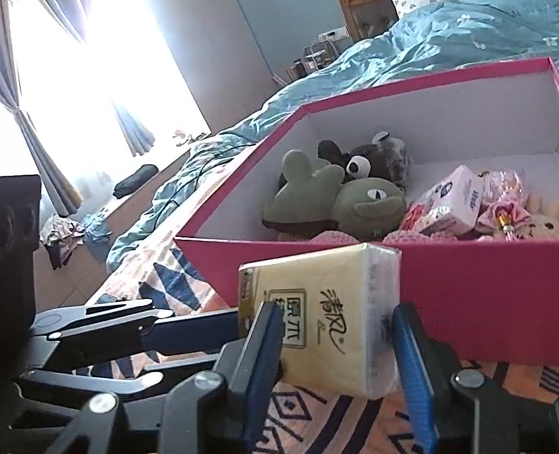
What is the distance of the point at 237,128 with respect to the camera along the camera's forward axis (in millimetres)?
1392

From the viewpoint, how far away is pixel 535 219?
20.1 centimetres

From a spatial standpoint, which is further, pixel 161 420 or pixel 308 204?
pixel 308 204

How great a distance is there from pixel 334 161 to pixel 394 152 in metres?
0.07

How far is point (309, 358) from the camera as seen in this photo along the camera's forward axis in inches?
4.89

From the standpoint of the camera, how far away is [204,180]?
3.282 feet

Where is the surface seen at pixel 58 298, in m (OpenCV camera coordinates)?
(-1.374, 0.428, 1.866)

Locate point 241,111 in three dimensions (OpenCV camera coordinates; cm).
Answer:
(-32.6, -92.0, 276.9)

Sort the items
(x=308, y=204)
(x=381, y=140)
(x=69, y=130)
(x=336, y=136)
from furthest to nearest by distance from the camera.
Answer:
(x=69, y=130), (x=336, y=136), (x=381, y=140), (x=308, y=204)

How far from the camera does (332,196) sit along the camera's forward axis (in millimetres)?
311

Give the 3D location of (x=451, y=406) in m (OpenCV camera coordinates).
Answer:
(0.038, 0.042, 0.067)

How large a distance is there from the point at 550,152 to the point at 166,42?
261.9cm

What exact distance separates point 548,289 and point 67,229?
2300 millimetres

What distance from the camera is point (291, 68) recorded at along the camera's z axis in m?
2.44

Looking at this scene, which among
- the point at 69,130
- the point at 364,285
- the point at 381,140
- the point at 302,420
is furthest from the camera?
the point at 69,130

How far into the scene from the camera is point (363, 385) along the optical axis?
0.11m

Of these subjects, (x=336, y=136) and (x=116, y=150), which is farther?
(x=116, y=150)

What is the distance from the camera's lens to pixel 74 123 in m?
2.17

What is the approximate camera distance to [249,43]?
107.65 inches

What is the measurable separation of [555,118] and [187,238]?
0.35 m

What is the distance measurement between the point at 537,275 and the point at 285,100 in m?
1.43

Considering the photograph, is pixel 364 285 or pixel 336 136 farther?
pixel 336 136

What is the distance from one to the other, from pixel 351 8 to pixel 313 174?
2247 mm
